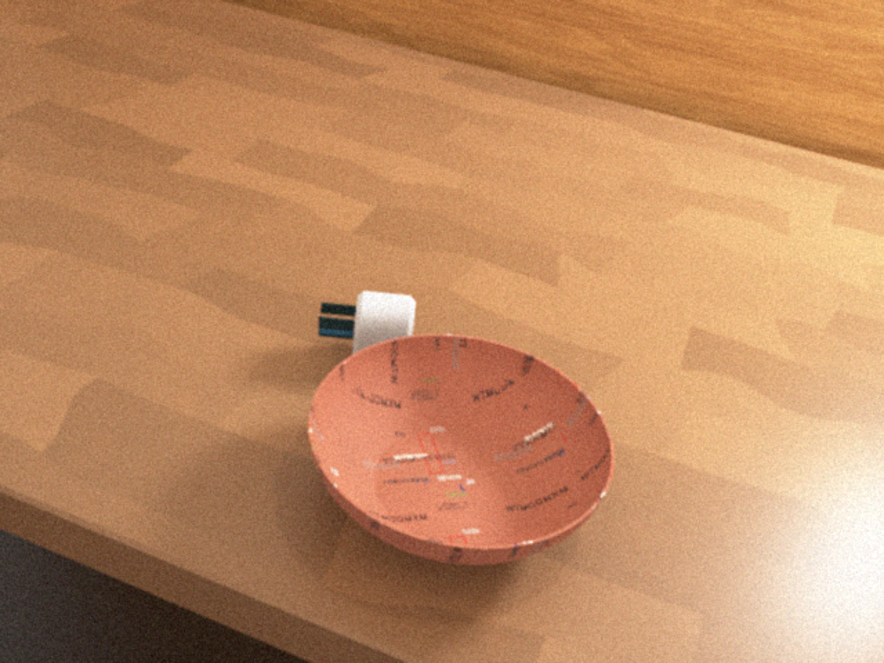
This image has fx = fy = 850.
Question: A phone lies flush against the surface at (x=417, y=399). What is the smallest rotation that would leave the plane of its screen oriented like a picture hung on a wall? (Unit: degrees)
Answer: 53°.

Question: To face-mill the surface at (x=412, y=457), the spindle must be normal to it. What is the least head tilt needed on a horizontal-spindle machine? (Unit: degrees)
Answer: 90°.

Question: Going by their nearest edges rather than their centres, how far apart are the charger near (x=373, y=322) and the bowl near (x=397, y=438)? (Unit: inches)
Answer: 0.8 inches.

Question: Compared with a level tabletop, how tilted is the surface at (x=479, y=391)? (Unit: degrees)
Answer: 43°.

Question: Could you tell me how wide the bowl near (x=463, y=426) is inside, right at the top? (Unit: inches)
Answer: 5.0 inches.

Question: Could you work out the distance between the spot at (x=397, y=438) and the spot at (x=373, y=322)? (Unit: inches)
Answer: 2.5 inches.

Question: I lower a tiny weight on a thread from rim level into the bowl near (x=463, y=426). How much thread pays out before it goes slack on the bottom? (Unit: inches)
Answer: 1.4 inches.

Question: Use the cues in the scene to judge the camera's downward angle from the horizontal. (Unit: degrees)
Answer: 36°.

